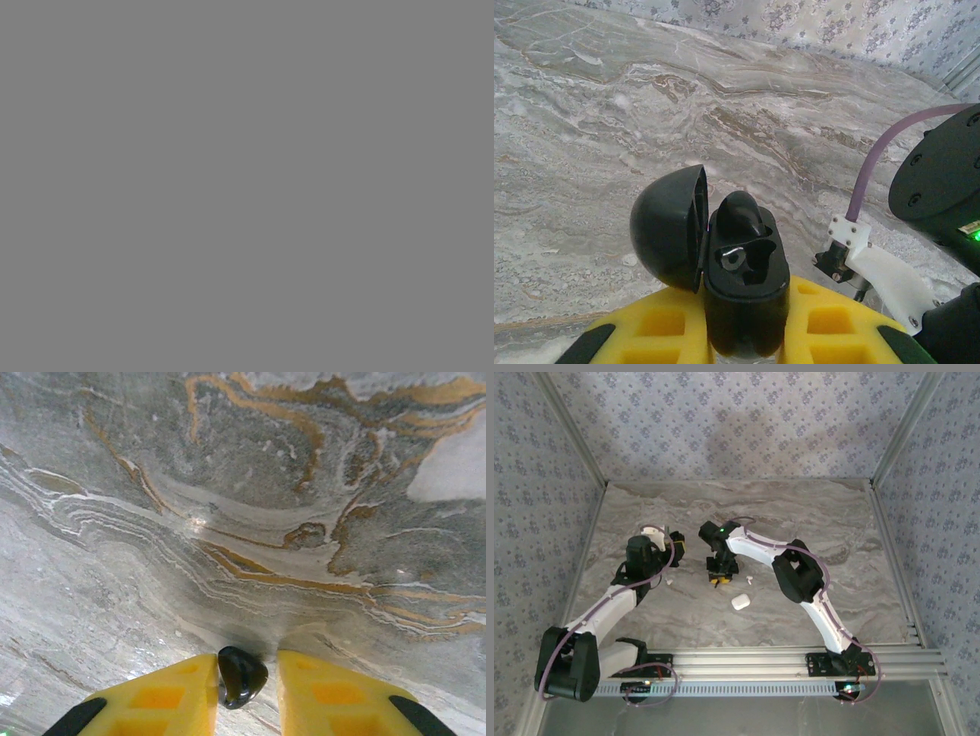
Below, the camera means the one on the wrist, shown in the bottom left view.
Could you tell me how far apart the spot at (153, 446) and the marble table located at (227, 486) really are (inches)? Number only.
0.7

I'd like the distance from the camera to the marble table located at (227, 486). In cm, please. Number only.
6.5

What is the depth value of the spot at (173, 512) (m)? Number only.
0.072

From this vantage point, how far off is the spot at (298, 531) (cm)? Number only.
6.7

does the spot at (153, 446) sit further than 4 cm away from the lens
Yes

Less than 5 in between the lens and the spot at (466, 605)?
Yes

